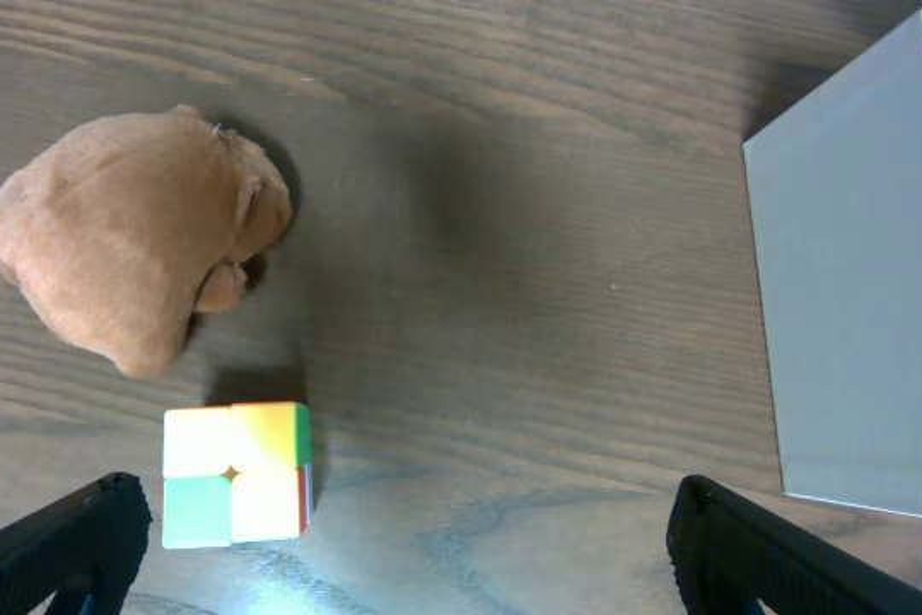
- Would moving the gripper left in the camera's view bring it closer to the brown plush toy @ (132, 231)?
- Yes
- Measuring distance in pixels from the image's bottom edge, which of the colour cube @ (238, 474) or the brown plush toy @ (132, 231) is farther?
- The brown plush toy
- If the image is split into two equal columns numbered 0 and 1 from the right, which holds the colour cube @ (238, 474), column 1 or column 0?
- Column 1
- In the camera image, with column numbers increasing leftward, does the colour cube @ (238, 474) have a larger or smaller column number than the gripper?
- Larger
